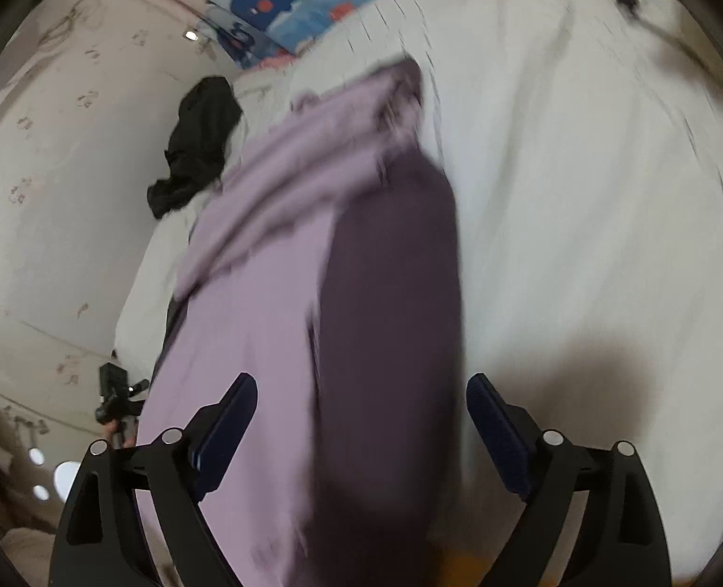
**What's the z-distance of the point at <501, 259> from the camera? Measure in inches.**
7.0

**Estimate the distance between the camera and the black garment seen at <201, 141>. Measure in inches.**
30.4

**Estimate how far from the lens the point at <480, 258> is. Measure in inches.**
7.5

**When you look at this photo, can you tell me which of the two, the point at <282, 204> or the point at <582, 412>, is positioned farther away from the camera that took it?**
point at <282, 204>

